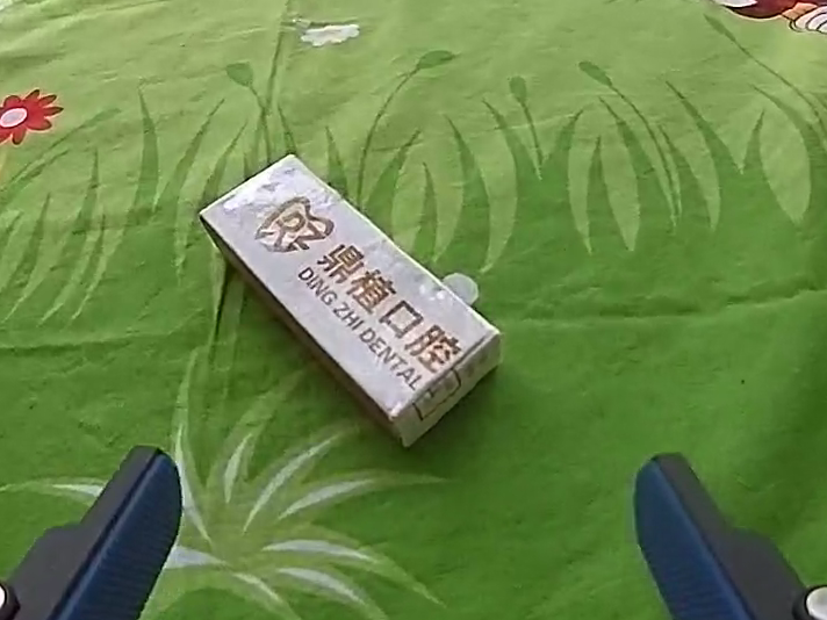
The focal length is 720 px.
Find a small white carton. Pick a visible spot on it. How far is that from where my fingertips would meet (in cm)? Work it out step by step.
Where the fingertips would meet: at (416, 460), depth ~ 12.9 cm
Small white carton: at (395, 334), depth ~ 15.3 cm
Ahead = object depth - fingertip depth = 15.3 - 12.9 = 2.4 cm
Right of the fingertips ~ -0.4 cm
Down from the fingertips ~ -2.1 cm
Distance = sqrt(ahead**2 + right**2 + down**2) = sqrt(2.4**2 + (-0.4)**2 + (-2.1)**2) = 3.2 cm
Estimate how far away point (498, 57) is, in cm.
23.6
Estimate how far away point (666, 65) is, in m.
0.228
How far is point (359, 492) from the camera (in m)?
0.148
